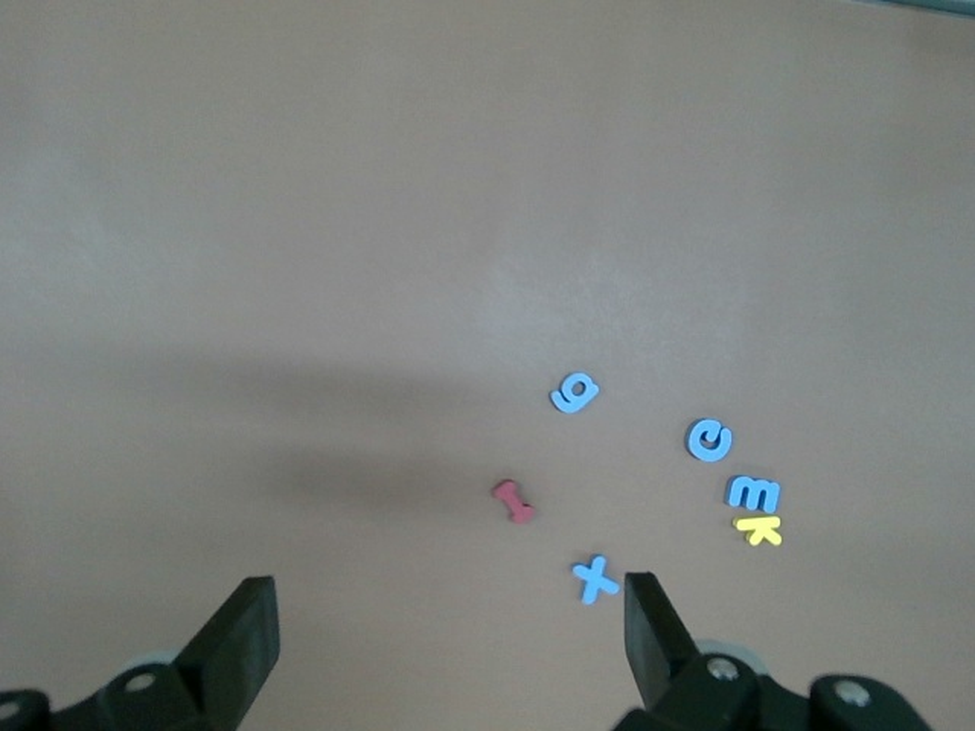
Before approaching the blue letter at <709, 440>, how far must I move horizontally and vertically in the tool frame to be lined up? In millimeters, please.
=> Move the gripper 180 millimeters right and 29 millimeters down.
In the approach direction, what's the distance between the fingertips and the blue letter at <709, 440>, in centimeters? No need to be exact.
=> About 28 centimeters, forward only.
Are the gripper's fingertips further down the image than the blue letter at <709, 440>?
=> Yes.
